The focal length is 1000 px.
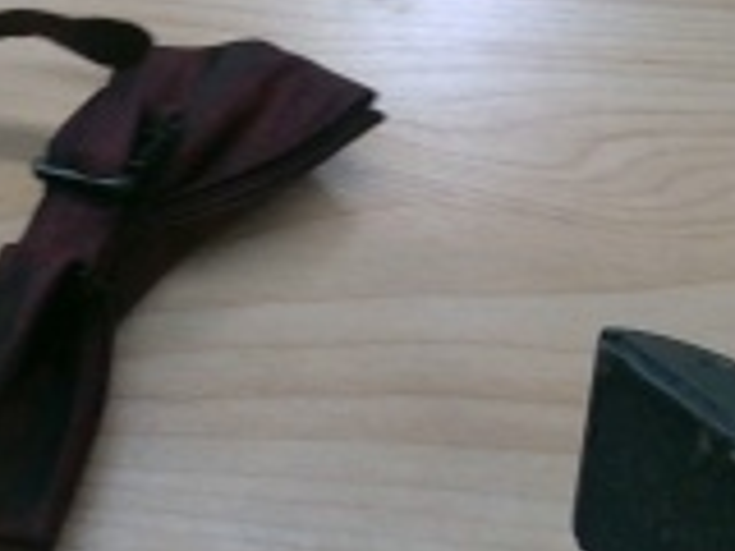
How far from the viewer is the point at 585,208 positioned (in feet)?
0.706

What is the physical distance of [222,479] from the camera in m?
0.168

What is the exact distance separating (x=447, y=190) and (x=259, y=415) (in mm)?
66

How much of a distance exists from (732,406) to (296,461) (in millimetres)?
97

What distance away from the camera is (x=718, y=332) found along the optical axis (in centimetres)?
20.2

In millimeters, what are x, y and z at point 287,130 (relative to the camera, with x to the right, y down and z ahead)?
(-16, -28, 197)

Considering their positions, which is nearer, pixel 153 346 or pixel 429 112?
pixel 153 346

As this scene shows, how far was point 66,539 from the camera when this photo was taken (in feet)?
0.518

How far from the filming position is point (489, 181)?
0.710ft

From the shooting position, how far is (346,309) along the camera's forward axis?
0.632 feet

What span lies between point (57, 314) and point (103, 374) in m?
0.014

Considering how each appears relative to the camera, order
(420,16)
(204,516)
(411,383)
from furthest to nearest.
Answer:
(420,16)
(411,383)
(204,516)

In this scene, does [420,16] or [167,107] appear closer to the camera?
[167,107]

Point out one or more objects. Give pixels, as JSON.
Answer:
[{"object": "bow tie", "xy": [130, 208]}]

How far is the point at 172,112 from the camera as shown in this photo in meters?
0.179

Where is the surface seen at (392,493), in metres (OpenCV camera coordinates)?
(0.004, 0.037, 0.172)

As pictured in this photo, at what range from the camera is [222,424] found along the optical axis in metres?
0.175

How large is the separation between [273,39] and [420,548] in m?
0.124
